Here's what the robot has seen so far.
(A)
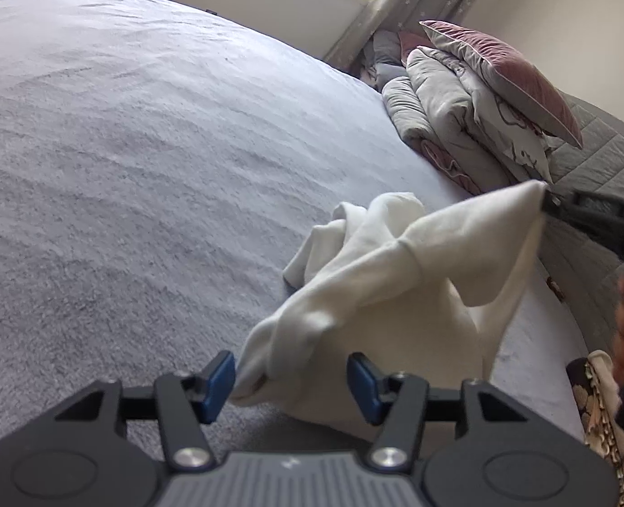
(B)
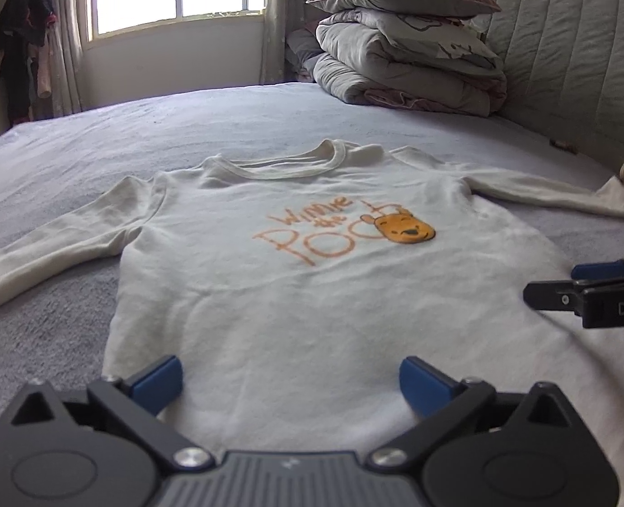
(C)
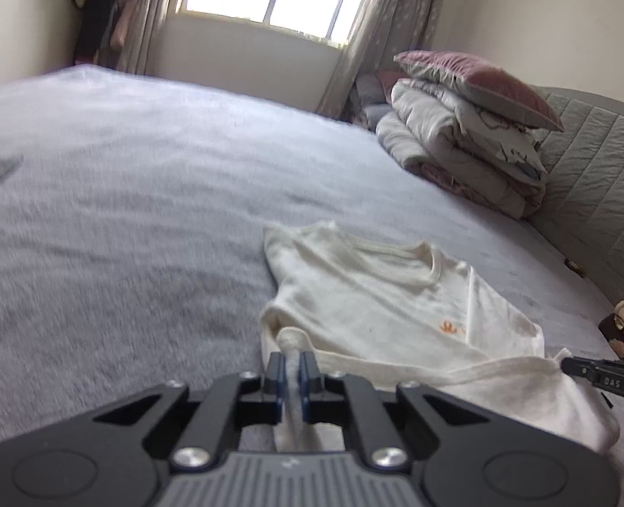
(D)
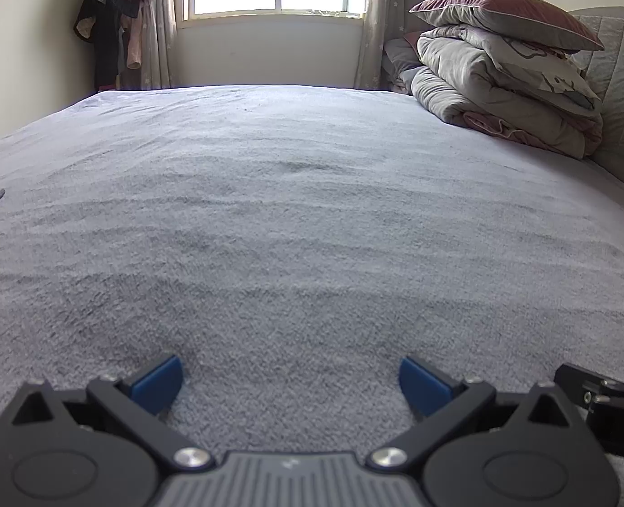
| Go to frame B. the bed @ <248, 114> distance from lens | 73.8 centimetres. |
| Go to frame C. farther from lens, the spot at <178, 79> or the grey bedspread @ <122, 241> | The spot at <178, 79>. |
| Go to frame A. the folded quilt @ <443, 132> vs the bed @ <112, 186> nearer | The bed. |
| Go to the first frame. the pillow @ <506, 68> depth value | 65.5 centimetres. |
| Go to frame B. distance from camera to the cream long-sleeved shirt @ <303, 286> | 20.1 centimetres. |
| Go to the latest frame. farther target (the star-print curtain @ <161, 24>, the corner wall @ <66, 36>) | The star-print curtain. |
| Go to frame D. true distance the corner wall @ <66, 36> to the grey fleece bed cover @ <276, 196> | 243.0 centimetres. |
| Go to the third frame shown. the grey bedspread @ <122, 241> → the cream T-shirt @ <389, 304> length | 24.1 centimetres. |
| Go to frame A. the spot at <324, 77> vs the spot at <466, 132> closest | The spot at <466, 132>. |
